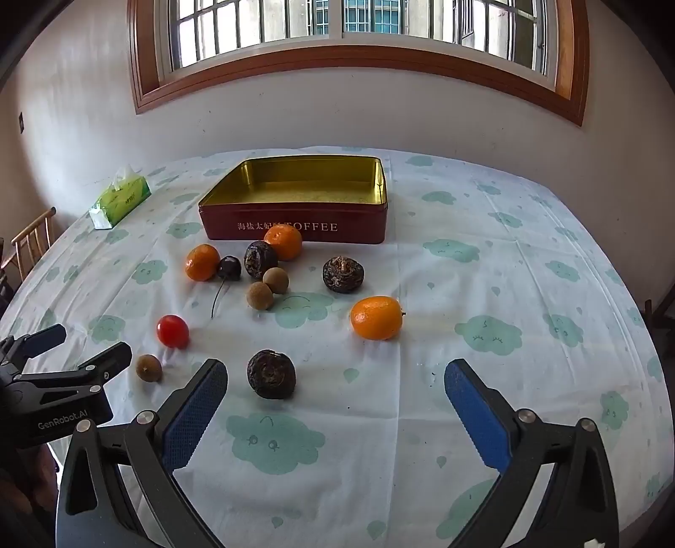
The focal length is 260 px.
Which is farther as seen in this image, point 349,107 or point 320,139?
point 320,139

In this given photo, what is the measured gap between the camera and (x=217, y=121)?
654 millimetres

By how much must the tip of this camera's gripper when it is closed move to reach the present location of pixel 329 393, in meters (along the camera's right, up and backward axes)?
(-0.006, -0.041, -0.048)

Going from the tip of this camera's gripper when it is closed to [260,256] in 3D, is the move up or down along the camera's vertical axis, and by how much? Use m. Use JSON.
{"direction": "up", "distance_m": 0.065}

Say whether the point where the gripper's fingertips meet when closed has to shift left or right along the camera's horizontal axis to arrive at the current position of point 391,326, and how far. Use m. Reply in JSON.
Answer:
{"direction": "right", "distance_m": 0.041}

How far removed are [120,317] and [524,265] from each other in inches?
19.67

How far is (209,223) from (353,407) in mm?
272

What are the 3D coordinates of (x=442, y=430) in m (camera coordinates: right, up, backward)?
(0.075, -0.101, -0.152)

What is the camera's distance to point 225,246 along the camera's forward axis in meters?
0.30

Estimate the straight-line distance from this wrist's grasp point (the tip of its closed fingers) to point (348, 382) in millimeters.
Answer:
64

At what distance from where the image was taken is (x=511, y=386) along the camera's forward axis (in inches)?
6.63

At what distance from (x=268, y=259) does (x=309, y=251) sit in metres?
0.06

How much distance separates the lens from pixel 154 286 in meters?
0.26

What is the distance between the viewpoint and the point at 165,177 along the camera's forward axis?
0.54 m

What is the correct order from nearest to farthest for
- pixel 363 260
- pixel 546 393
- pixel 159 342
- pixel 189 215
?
pixel 546 393 → pixel 159 342 → pixel 363 260 → pixel 189 215

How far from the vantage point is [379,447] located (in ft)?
0.48

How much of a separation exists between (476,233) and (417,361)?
0.730ft

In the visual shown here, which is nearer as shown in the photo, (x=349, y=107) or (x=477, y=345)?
(x=477, y=345)

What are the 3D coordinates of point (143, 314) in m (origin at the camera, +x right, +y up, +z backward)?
(-0.211, -0.031, -0.227)

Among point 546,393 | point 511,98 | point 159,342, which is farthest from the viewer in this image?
point 511,98

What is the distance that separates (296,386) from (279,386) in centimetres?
1.9

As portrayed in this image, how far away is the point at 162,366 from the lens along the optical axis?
0.607 feet

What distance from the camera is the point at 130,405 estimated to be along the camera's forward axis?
15.4 centimetres

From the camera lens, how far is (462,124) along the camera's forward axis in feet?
1.81

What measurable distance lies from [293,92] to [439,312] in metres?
0.70

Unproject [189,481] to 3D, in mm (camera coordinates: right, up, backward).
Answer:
(-103, -137, -122)

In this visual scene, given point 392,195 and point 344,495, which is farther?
point 392,195
